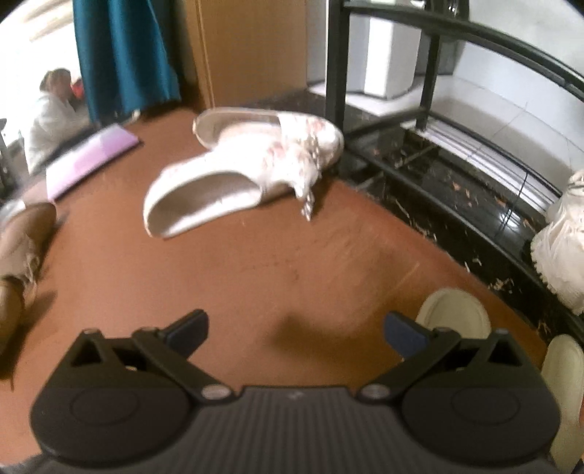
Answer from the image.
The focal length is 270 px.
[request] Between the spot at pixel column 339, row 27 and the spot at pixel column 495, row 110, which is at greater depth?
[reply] The spot at pixel column 495, row 110 is further away.
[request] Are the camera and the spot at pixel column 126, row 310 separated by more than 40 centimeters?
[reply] No.
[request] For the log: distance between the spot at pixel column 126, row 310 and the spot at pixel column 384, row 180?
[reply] approx 39.1 centimeters
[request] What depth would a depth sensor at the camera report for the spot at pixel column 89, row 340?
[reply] 7.1 centimeters or so.
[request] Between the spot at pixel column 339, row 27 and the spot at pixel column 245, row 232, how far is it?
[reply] Looks like 28.2 centimeters.
